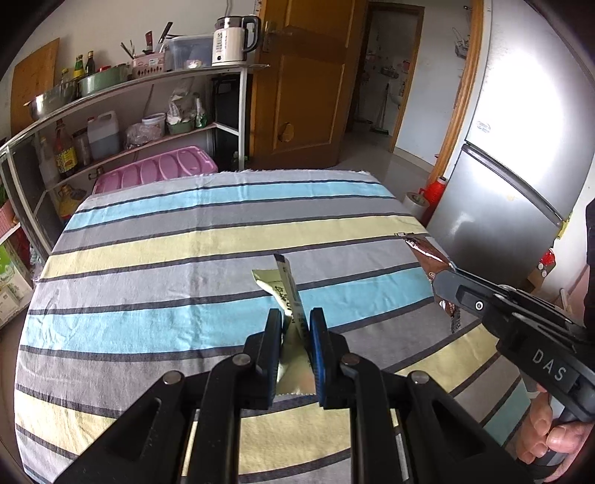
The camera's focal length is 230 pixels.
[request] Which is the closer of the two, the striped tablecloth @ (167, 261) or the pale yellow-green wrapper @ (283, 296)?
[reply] That would be the pale yellow-green wrapper.
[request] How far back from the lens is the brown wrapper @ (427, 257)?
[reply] That's 14.0 cm.
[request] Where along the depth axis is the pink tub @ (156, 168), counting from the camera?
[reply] Around 77.3 cm.
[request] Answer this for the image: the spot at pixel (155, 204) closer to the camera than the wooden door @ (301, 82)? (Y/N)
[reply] Y.
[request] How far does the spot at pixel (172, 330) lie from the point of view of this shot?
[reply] 16.8 cm from the camera.
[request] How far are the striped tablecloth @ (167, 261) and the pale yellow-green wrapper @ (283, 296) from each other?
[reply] That's roughly 16.5 cm.
